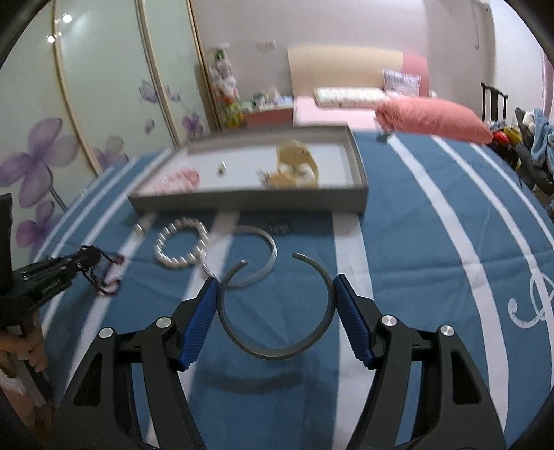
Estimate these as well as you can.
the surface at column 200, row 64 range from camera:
1.628m
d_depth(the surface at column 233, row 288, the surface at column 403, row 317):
0.045m
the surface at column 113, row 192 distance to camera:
0.371m
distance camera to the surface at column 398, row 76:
1.429m
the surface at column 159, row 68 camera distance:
1.072m
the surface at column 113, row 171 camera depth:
0.491m
